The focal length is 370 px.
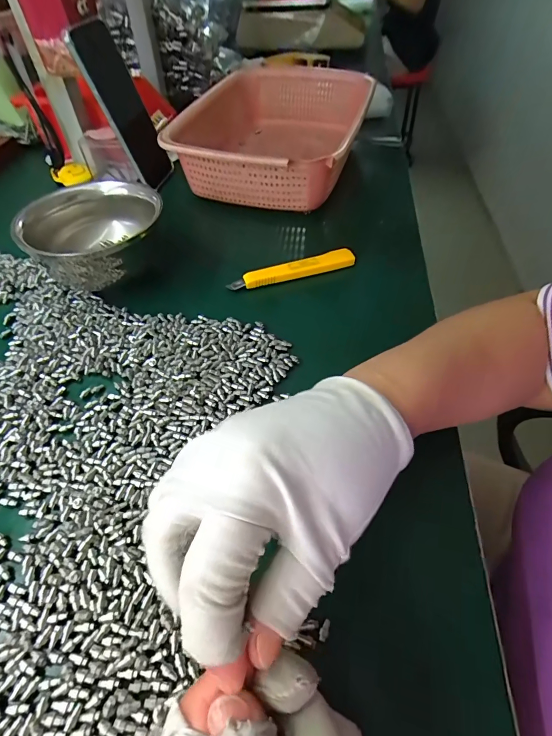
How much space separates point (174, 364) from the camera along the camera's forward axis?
299 mm

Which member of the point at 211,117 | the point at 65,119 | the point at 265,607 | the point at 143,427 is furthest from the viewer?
the point at 211,117

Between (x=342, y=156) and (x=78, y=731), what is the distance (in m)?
0.46

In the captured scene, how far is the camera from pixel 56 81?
0.44m

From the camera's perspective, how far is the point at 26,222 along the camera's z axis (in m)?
0.31

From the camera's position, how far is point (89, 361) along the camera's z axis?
0.30 meters

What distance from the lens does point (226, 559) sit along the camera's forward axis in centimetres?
12.0

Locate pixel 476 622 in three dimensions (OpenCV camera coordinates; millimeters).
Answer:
(146, 186, 272)

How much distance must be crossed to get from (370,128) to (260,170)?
1.018 ft

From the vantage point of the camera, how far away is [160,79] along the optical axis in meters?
0.68

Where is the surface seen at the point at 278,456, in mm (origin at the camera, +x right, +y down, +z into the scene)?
(1, 32, 136)

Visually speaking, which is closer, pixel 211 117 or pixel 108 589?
pixel 108 589

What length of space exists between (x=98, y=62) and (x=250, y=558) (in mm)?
507

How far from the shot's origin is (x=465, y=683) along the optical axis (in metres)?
0.25

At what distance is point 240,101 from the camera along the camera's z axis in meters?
0.58

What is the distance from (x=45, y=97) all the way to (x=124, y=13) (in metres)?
0.29

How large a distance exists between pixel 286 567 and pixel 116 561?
0.12 meters

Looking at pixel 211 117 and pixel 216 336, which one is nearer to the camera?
pixel 216 336

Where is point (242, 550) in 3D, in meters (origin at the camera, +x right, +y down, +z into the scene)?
(-0.011, 0.060, 0.123)

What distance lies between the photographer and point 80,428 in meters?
0.26

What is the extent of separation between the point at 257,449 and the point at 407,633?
0.24 metres

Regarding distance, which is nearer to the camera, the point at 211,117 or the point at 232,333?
the point at 232,333

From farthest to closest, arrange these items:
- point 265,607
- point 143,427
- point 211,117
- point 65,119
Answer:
1. point 211,117
2. point 65,119
3. point 143,427
4. point 265,607
